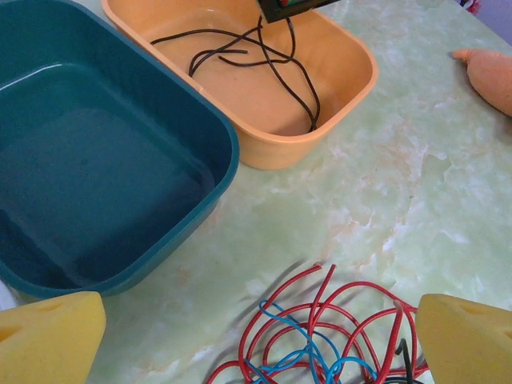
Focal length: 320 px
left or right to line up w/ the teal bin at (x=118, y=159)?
left
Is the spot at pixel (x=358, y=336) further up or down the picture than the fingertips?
down
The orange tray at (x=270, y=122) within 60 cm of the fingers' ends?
yes
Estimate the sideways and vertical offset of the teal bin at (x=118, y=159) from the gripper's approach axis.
12.3 cm to the left and 3.5 cm down
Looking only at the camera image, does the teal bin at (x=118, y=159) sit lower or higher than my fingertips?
higher
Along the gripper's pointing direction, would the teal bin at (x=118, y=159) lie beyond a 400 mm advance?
no
